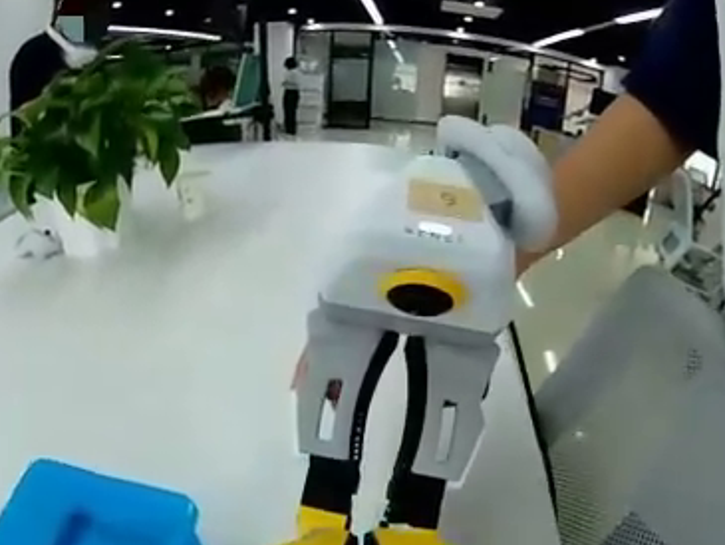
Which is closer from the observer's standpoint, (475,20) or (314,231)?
(314,231)

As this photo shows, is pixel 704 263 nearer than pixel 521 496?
No

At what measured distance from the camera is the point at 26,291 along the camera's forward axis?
18.89 inches

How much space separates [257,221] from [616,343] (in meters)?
0.60

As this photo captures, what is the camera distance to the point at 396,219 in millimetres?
128

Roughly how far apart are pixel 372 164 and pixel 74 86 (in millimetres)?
923

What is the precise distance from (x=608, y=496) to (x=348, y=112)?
6.49 metres

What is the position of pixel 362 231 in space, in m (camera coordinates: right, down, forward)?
(0.000, -0.013, 0.128)

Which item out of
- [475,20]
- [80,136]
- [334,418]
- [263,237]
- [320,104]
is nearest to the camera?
[334,418]

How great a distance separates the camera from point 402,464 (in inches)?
6.28

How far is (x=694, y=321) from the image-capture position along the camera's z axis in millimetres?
230

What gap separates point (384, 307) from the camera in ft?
0.49

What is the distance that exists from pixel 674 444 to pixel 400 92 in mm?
6432

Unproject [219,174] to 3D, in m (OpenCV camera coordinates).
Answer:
(-0.392, -0.284, 1.102)

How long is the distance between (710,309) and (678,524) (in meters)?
0.15

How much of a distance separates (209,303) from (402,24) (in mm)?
6406

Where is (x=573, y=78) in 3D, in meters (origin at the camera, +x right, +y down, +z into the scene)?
(3.055, -2.990, 5.182)

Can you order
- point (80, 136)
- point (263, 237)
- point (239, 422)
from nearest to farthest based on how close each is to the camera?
point (239, 422), point (80, 136), point (263, 237)

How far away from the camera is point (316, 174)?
111.9 centimetres

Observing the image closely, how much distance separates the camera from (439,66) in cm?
568.2

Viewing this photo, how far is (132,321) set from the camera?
42.2 centimetres

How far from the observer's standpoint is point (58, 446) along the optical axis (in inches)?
9.84

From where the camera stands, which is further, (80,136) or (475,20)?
(475,20)
